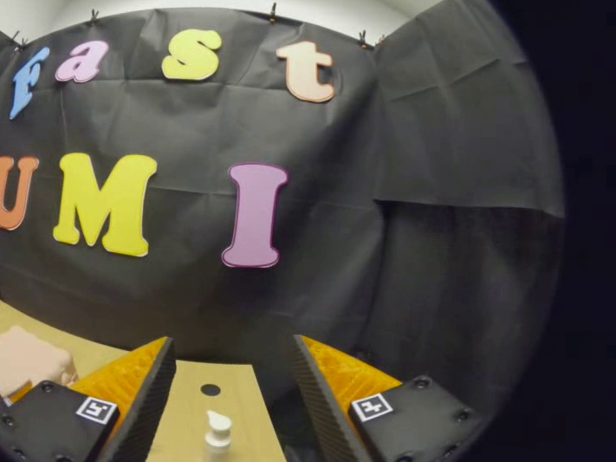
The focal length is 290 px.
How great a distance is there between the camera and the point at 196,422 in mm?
438

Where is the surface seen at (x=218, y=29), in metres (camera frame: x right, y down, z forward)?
(-0.255, -0.818, 0.677)

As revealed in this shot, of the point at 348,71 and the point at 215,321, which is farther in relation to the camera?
the point at 348,71

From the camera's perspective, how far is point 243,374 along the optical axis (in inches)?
27.70

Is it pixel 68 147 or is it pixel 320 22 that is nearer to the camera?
pixel 68 147

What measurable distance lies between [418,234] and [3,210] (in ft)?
4.65

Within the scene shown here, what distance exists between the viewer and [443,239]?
2.348 feet

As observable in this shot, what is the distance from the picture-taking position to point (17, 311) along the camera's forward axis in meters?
0.52

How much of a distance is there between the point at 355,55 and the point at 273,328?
3.823ft

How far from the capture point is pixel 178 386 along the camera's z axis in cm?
55.7

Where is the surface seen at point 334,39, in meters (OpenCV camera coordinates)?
(0.177, -0.856, 0.837)

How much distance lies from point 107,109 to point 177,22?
0.48 meters

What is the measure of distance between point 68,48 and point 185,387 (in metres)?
1.45

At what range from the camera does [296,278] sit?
794 mm

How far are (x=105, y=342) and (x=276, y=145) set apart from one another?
0.88 metres

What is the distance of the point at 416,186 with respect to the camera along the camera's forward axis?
77.2 centimetres

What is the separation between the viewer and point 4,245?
0.48m

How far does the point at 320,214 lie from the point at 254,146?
297 mm

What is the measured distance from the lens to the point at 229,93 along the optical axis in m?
0.70

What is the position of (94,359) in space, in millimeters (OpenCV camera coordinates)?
(-580, 450, 520)
